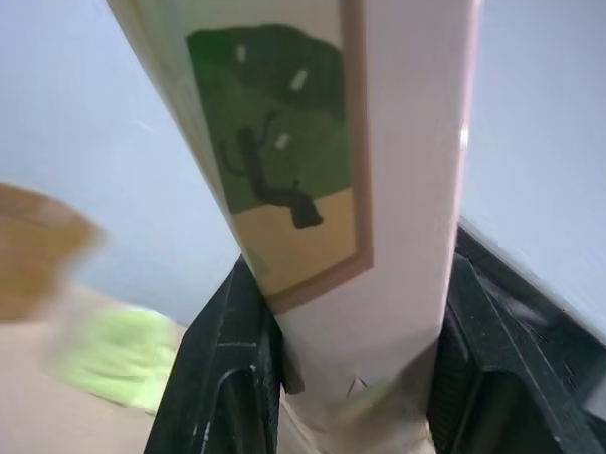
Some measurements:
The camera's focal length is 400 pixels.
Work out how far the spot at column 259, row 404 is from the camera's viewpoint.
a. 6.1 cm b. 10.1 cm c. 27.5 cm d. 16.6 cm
a
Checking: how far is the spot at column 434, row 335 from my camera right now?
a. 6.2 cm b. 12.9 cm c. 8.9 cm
a
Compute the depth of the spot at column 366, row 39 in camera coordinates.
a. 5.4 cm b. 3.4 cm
a
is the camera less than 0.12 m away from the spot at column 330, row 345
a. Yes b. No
a
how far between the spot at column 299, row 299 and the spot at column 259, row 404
1.8 cm
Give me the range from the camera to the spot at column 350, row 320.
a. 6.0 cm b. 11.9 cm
a
